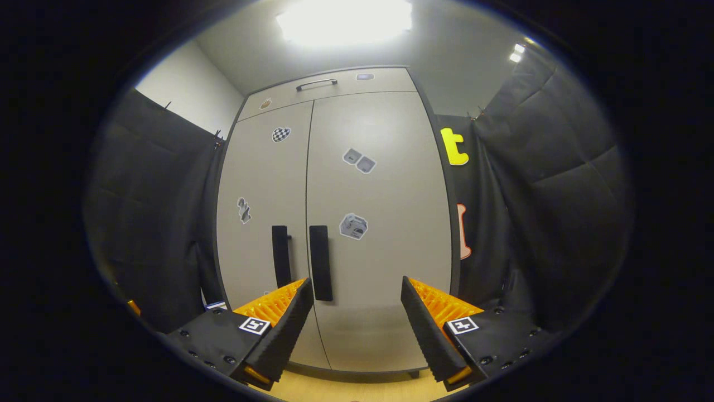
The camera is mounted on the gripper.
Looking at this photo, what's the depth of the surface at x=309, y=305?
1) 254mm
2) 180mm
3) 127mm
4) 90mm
3
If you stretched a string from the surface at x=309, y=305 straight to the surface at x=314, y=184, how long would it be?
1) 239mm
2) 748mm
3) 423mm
1
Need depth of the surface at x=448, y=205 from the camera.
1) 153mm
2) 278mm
2
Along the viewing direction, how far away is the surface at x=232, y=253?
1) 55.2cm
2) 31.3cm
2
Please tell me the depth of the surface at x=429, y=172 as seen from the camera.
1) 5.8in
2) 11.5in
2
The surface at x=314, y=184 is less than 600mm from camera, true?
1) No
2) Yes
2
